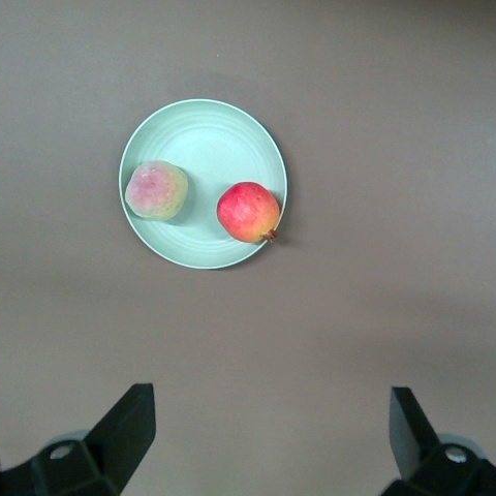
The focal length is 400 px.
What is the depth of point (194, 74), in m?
0.539
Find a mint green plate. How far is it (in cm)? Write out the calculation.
Position in the image: (213, 140)
Endpoints: (203, 99), (203, 268)
Size in the image = 268 - 99 = 169 px
Actual size ≈ 22.6 cm
Distance = focal length × actual size / size in the image = 400 × 22.6 / 169 = 53.5 cm
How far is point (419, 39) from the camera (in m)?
0.530
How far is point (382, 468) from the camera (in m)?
0.627
